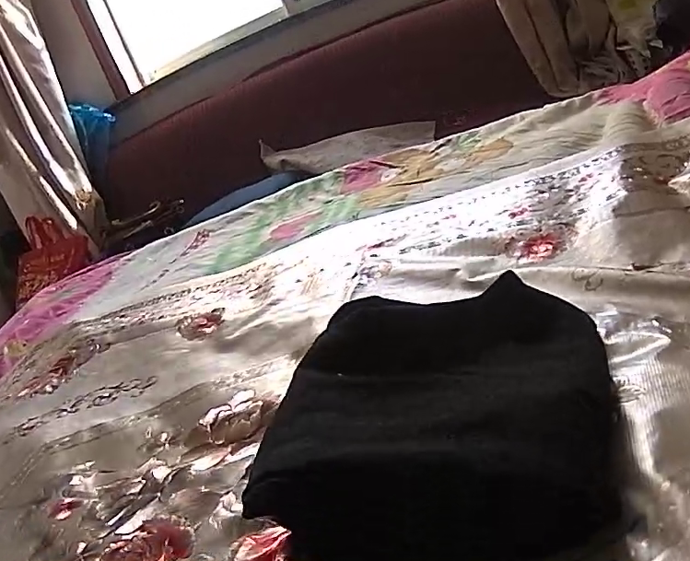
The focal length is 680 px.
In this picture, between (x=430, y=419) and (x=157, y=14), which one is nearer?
(x=430, y=419)

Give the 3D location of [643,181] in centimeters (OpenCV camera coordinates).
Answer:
(33.3, -12.3, 72.6)

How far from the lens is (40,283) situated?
7.838 ft

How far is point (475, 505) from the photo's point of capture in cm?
33.0

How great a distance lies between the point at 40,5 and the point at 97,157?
70.3 cm

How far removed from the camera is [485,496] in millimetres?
328

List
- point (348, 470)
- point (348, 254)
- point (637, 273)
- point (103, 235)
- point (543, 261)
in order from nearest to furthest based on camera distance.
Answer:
1. point (348, 470)
2. point (637, 273)
3. point (543, 261)
4. point (348, 254)
5. point (103, 235)

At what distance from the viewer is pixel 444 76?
2180mm

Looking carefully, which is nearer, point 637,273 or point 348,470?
point 348,470

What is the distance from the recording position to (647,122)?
88.3cm

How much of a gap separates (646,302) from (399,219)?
0.455m

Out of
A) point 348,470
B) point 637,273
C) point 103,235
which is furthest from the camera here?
point 103,235

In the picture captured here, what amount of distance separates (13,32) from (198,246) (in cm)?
165.6

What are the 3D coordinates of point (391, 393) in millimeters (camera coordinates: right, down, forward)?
(30, 72, 431)

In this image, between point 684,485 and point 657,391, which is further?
point 657,391

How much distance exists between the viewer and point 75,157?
2.389m

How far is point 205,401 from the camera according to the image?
0.654 meters

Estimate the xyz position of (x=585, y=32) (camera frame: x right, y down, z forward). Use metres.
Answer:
(0.743, -0.828, 2.024)

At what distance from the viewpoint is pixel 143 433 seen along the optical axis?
64.1cm

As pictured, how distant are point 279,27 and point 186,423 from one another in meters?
2.040

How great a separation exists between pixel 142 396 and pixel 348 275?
0.272 m

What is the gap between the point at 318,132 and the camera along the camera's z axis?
229.7 cm

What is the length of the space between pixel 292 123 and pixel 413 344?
1.928 metres
